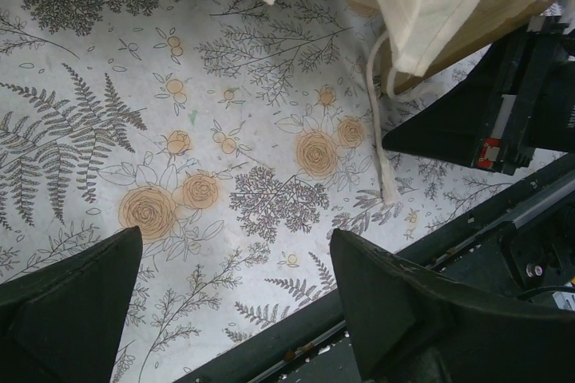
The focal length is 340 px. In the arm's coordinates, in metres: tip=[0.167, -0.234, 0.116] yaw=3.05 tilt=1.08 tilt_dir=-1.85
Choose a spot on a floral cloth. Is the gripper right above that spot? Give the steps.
Floral cloth: pixel (165, 116)
Where the gripper would land: (190, 244)
Gap right in the image ≈ -0.022 m
Gap up in the image ≈ 0.095 m
Image right, in the arm's axes = (cos(yaw), sin(yaw)) = (cos(3.05), sin(3.05)) = (-0.996, 0.091)
Image up, in the arm's axes = (-sin(yaw), cos(yaw)) = (-0.091, -0.996)
Move = gap right × image right + gap up × image up = -0.022 × (-0.996, 0.091) + 0.095 × (-0.091, -0.996) = (0.013, -0.097) m
Goal = tip + move = (0.167, -0.234) + (0.013, -0.097) = (0.180, -0.331) m
Distance to move = √(0.013² + (-0.097)²) = 0.098 m
Lined up (within 0.02 m)? 0.098 ≥ 0.02, so no
